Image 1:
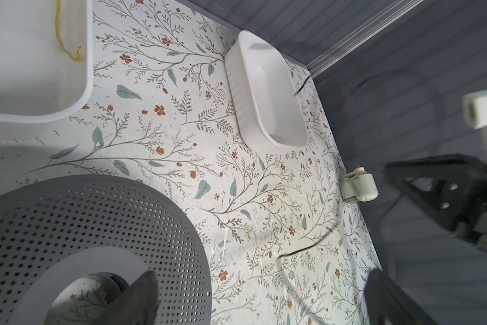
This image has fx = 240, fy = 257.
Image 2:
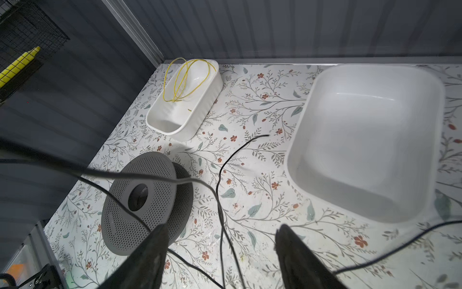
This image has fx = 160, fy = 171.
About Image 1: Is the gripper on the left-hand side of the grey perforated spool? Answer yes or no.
No.

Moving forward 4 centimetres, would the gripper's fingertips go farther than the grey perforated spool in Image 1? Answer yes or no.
No.

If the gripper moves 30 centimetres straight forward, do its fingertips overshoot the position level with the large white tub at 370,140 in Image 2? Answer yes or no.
Yes.

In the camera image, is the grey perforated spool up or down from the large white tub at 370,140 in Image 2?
Down.

